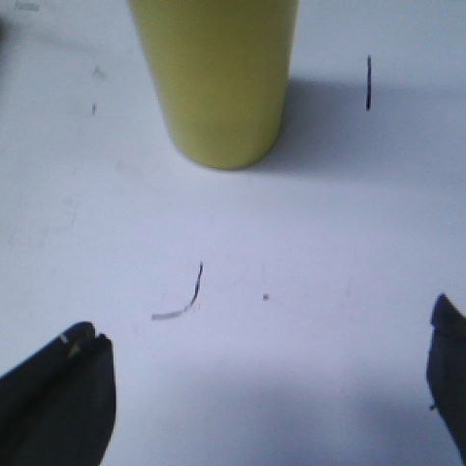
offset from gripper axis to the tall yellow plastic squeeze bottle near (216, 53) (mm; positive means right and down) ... (-18, -67)
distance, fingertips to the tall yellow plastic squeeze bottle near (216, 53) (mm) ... 107
